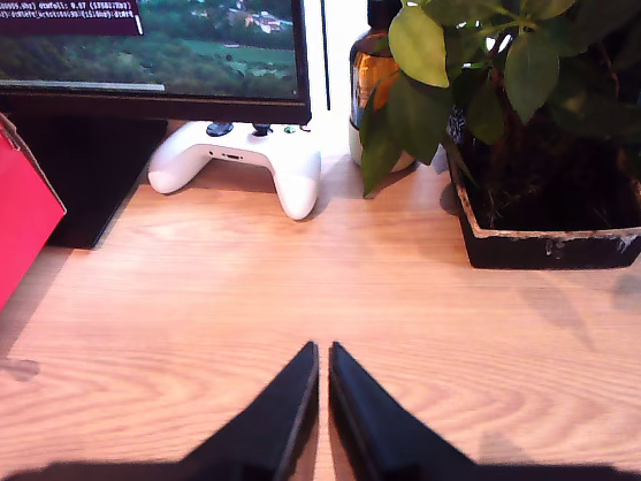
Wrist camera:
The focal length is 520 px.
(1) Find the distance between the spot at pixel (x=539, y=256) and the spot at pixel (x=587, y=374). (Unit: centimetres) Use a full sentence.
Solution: The real-world distance between the spot at pixel (x=539, y=256) and the spot at pixel (x=587, y=374) is approximately 8.7 centimetres.
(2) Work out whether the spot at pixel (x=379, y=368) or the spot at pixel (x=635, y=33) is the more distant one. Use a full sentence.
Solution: Given the spot at pixel (x=379, y=368) and the spot at pixel (x=635, y=33), the farther one from the lens is the spot at pixel (x=379, y=368).
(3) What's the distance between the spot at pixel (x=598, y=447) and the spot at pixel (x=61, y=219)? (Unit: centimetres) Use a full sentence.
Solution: Taking depth into account, the spot at pixel (x=598, y=447) and the spot at pixel (x=61, y=219) are 43.3 centimetres apart.
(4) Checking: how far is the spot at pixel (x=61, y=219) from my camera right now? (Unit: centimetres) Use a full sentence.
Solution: Seen from the camera, the spot at pixel (x=61, y=219) lies at a depth of 45.3 centimetres.
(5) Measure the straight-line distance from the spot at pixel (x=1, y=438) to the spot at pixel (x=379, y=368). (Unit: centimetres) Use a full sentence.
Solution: Measured in 3D, the distance from the spot at pixel (x=1, y=438) to the spot at pixel (x=379, y=368) is 24.1 centimetres.
